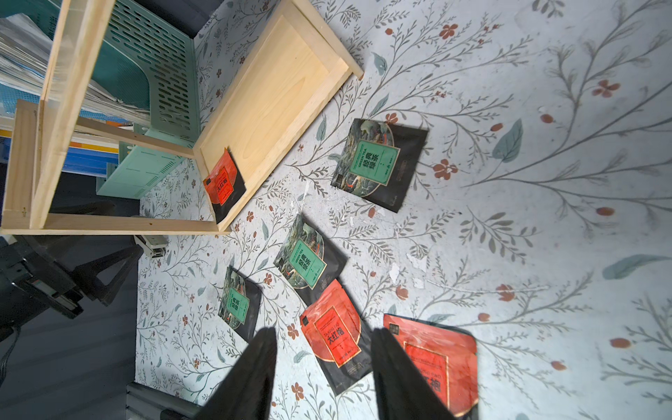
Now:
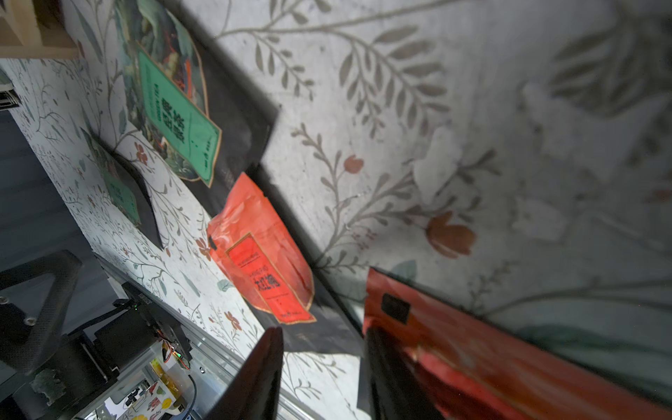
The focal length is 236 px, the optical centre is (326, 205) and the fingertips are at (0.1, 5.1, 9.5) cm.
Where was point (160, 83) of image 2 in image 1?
[305, 249]
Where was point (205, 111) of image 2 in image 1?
[321, 257]
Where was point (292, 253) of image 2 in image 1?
[352, 312]
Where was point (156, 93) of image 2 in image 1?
[300, 252]
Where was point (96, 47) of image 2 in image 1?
[265, 234]
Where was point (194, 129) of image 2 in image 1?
[314, 264]
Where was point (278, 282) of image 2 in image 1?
[343, 331]
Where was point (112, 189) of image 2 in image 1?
[232, 301]
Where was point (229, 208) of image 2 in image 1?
[322, 297]
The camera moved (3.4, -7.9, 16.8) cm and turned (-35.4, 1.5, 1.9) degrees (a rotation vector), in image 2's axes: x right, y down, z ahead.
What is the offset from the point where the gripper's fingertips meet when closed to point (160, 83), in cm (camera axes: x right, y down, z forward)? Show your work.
In image 1: (305, 249)
Lens distortion: small
Without the rotation = (305, 249) rotated by (35.4, -1.5, -1.9) degrees = (296, 97)
Shift in x = 296 - 160 = 136 px
Pixels from centre = 296 - 326 = -30 px
Depth = (focal length * move right - pixels from centre * move ahead) / shift = (236 * 3.4 - (-30) * 16.8) / 136 = (802.4 - (-504)) / 136 = 1306.4 / 136 = 9.6 cm
Right of the camera ~ -6.7 cm
Down from the camera ~ -4.7 cm
Offset = (right, down, depth) - fingertips = (-6.7, -4.7, 9.6) - (0.1, 5.1, 9.5) = (-6.8, -9.8, 0.1) cm
Would the fingertips close on that exact spot? no
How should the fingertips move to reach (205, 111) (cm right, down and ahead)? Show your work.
In image 1: (321, 257)
Lens distortion: small
Without the rotation = (321, 257) rotated by (35.4, -1.5, -1.9) degrees = (313, 105)
Shift in x = 313 - 205 = 108 px
Pixels from centre = 313 - 326 = -13 px
Depth = (focal length * move right - pixels from centre * move ahead) / shift = (236 * 3.4 - (-13) * 16.8) / 108 = (802.4 - (-218.4)) / 108 = 1020.8 / 108 = 9.5 cm
Right of the camera ~ -4.8 cm
Down from the camera ~ -3.5 cm
Offset = (right, down, depth) - fingertips = (-4.8, -3.5, 9.5) - (0.1, 5.1, 9.5) = (-4.9, -8.6, 0.0) cm
Would the fingertips close on that exact spot? no
